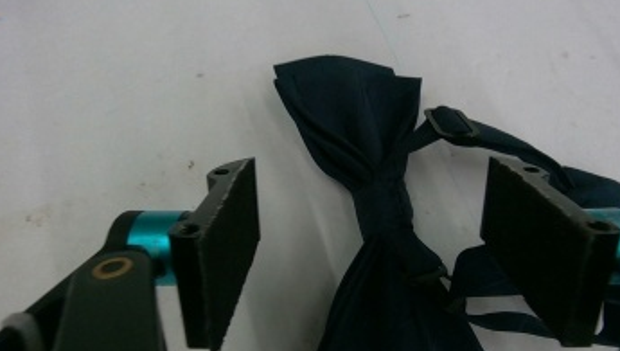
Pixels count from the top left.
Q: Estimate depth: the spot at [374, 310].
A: I'd estimate 116 mm.
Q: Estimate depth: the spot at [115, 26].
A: I'd estimate 162 mm.
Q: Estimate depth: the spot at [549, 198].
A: I'd estimate 73 mm.
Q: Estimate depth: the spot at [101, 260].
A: I'd estimate 67 mm.
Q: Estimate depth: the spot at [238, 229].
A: I'd estimate 86 mm.
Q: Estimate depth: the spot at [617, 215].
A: I'd estimate 72 mm.
